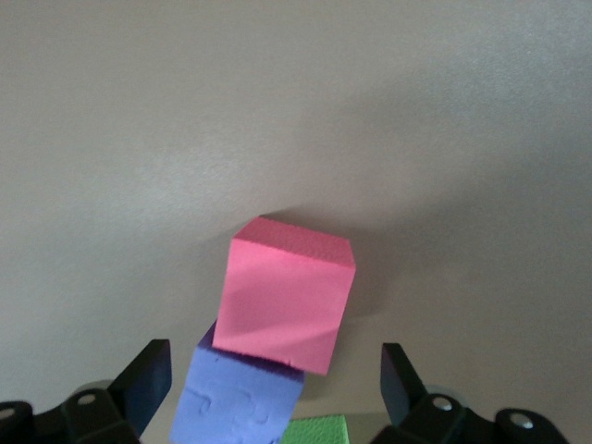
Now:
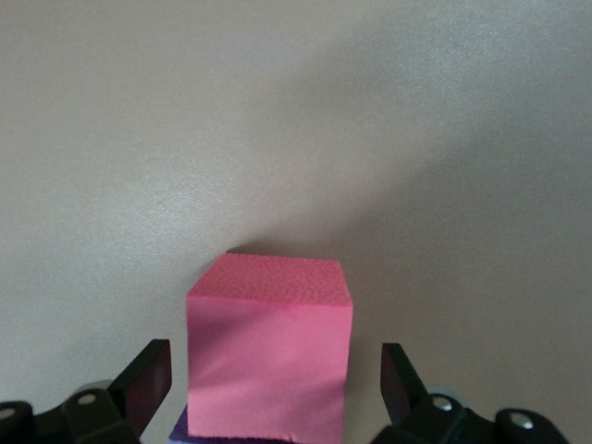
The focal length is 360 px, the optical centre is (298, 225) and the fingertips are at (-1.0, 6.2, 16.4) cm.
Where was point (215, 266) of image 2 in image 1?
[250, 225]
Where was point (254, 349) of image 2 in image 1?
[274, 288]
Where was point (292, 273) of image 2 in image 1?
[311, 240]
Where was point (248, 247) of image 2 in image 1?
[277, 215]
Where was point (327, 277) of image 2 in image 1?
[338, 247]
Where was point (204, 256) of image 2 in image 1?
[239, 217]
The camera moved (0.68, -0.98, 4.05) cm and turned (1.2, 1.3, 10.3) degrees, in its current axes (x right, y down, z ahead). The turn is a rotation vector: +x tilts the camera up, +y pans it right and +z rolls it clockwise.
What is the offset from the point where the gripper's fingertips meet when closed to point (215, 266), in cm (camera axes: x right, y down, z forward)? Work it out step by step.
Match in image 1: (250, 225)
Lens distortion: small
With the camera's turn undone = (250, 225) rotated by (-1.2, -1.3, -10.3) degrees = (243, 242)
Disparity in x = 243 − 215 = 28 px
Pixels from centre = 243 − 298 = -55 px
Depth = (focal length × move right − pixels from centre × move ahead) / disparity = (360 × 0.68 − (-55) × 4.05) / 28 = (244.8 − (-222.75)) / 28 = 467.55 / 28 = 16.7 cm
Right of the camera = (x − centre x) × depth / focal length = (215 − 298) × 16.7 / 360 = -3.9 cm
Down from the camera = (y − centre y) × depth / focal length = (266 − 225) × 16.7 / 360 = 1.9 cm
Offset = (right, down, depth) − fingertips = (-3.9, 1.9, 16.7) − (-1.0, 6.2, 16.4) = (-2.9, -4.3, 0.3) cm
Would the fingertips close on that exact spot? no
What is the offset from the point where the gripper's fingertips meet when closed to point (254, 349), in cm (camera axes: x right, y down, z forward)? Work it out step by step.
Match in image 1: (274, 288)
Lens distortion: small
With the camera's turn undone = (274, 288) rotated by (-1.2, -1.3, -10.3) degrees = (278, 300)
Disparity in y = 300 − 349 = -49 px
Pixels from centre = 300 − 225 = 75 px
Depth = (focal length × move down − pixels from centre × move ahead) / disparity = (360 × (-0.98) − 75 × 4.05) / (-49) = (-352.8 − 303.75) / (-49) = -656.55 / (-49) = 13.4 cm
Right of the camera = (x − centre x) × depth / focal length = (254 − 298) × 13.4 / 360 = -1.6 cm
Down from the camera = (y − centre y) × depth / focal length = (349 − 225) × 13.4 / 360 = 4.6 cm
Offset = (right, down, depth) − fingertips = (-1.6, 4.6, 13.4) − (-1.0, 6.2, 16.4) = (-0.6, -1.6, -3.0) cm
Would the fingertips close on that exact spot? no
